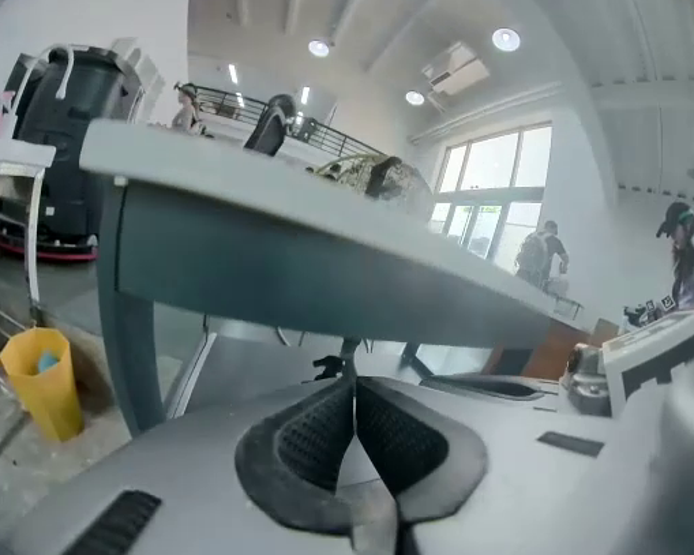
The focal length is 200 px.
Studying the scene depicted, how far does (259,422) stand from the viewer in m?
0.06

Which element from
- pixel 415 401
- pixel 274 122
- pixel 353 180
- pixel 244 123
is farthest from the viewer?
pixel 244 123

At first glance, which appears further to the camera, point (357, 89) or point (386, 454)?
point (357, 89)

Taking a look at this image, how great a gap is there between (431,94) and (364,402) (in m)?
6.57

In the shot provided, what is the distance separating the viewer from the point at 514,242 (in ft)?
10.85

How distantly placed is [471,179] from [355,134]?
3.41 m

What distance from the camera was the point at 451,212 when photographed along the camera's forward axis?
483.7 centimetres

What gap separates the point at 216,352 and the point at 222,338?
5.8 cm

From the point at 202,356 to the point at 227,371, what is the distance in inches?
2.76

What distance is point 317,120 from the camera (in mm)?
4841

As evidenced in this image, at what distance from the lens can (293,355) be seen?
1.747 feet

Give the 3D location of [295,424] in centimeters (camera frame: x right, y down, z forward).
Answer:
(-1.9, 5.3, 6.5)

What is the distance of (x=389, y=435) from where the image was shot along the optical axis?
75 millimetres

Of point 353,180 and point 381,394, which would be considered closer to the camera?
point 381,394

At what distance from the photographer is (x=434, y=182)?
519.4cm

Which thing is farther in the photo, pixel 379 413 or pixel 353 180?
pixel 353 180

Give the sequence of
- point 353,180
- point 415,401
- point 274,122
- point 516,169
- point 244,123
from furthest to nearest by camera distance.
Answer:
point 244,123
point 516,169
point 274,122
point 353,180
point 415,401

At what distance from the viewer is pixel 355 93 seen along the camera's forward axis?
14.878 ft

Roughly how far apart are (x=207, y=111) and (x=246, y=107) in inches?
40.79

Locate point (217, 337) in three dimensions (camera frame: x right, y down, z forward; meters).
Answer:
(-0.336, 0.156, 0.476)

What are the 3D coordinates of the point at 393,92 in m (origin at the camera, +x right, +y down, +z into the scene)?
(1.302, -5.354, 4.637)

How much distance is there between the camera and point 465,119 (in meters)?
3.96

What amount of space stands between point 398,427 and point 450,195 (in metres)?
6.01
